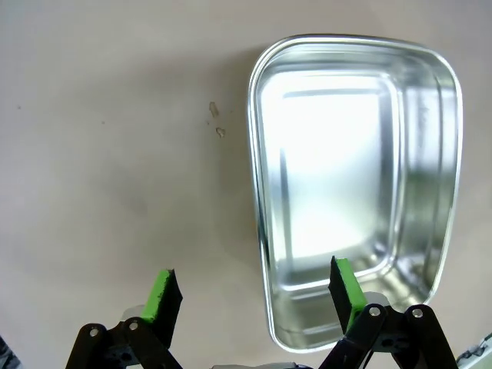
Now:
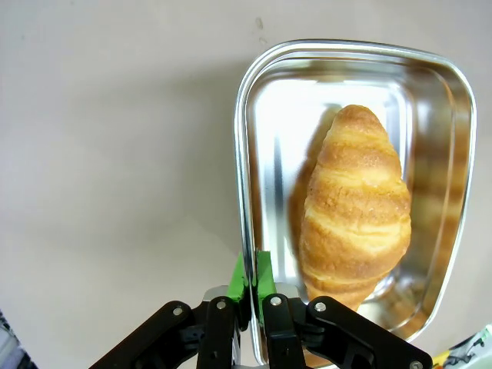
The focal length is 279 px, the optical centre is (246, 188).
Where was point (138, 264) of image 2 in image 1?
hidden
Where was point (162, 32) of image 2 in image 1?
[112, 136]
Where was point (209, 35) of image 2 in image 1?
[162, 133]
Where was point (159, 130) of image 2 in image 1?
[132, 235]
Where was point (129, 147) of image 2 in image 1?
[108, 252]
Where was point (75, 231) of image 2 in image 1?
[79, 318]
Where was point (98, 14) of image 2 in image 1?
[44, 119]
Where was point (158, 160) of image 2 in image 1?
[138, 261]
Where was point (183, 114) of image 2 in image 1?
[152, 219]
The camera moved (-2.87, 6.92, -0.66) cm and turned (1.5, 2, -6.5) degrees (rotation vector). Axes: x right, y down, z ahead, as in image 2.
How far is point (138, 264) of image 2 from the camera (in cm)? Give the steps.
Match in image 1: hidden, so can't triangulate
Depth ≈ 21.3 cm
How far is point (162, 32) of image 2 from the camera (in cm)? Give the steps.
Match in image 1: (112, 136)
Lens distortion: too large to triangulate
Depth ≈ 16.7 cm
